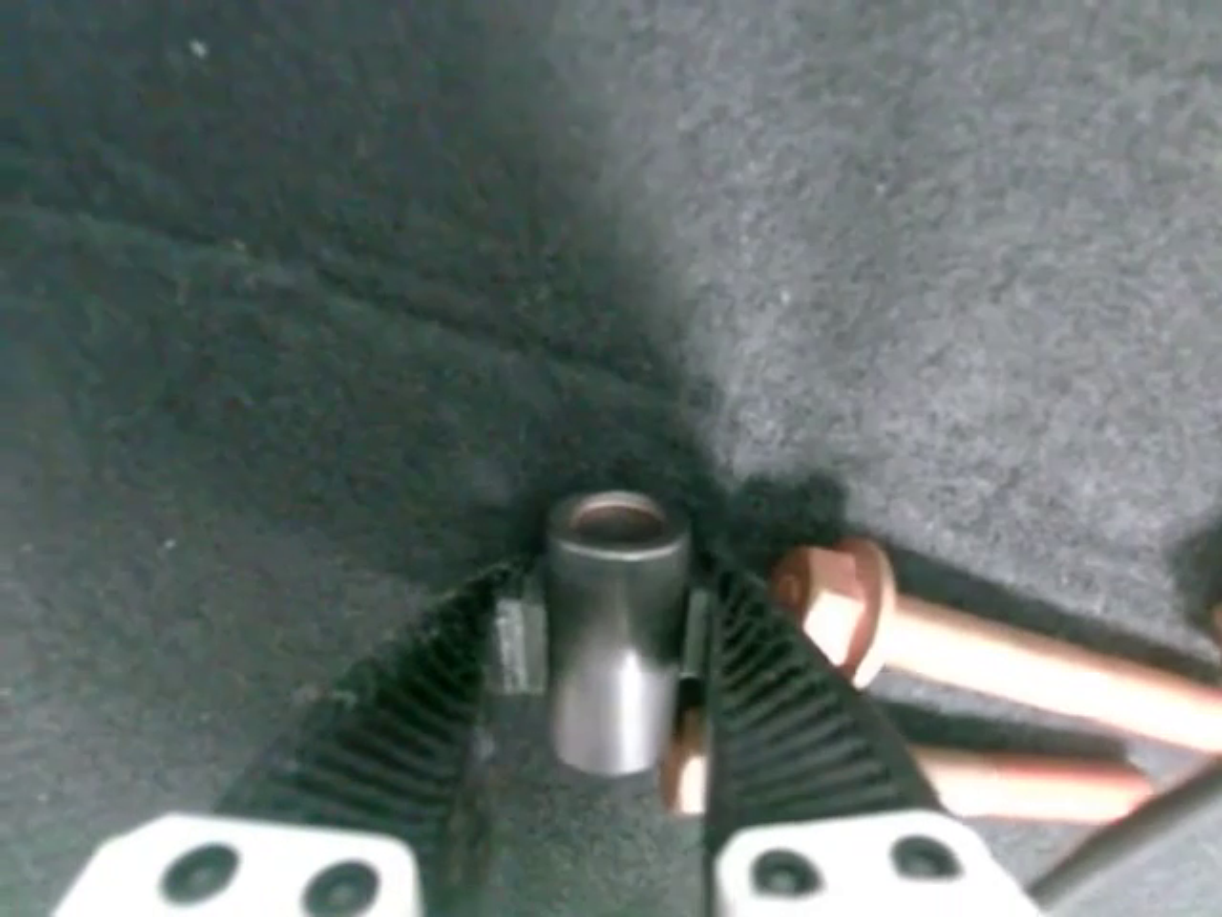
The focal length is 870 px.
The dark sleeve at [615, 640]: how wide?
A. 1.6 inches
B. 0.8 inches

B

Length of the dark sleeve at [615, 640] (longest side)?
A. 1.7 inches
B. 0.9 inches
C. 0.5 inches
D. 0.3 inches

A

